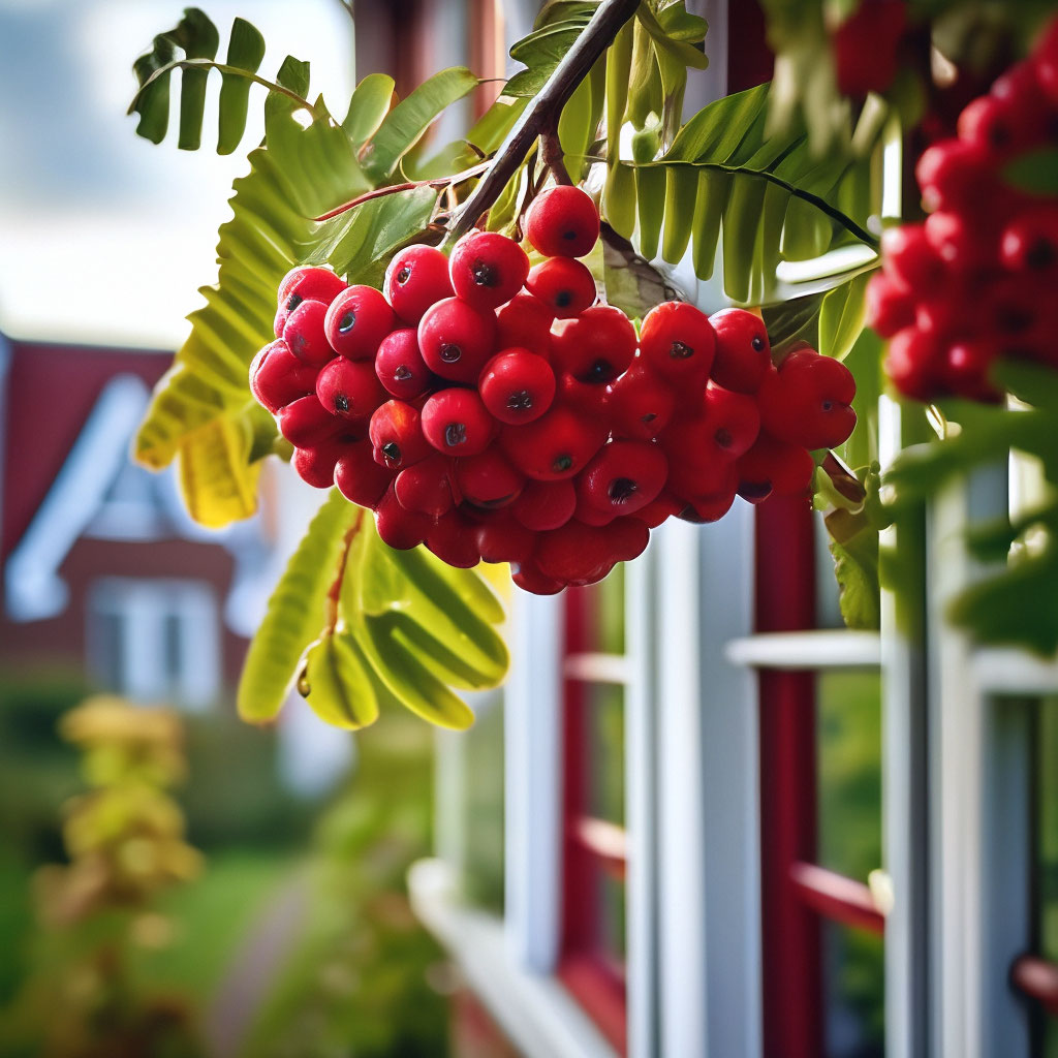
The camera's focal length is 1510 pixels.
Q: Is the cluster of red rowan berries located at x=537, y=402 nearer to the camera than the green compound leaf located at x=754, y=201, or the other way round? Reply in plain English.
A: The cluster of red rowan berries is closer.
Q: how long the ripe red berry located at x=554, y=443 is? Reply in plain English.
A: I make the ripe red berry located at x=554, y=443 about 1.3 cm.
Q: What is the longest measurement of the cluster of red rowan berries located at x=537, y=402? Reply in plain English.
A: 7.6 cm or so.
Q: what is distance between the cluster of red rowan berries located at x=537, y=402 and the green compound leaf located at x=754, y=201
Reply in plain English.
A: Straight line: 6.6 cm.
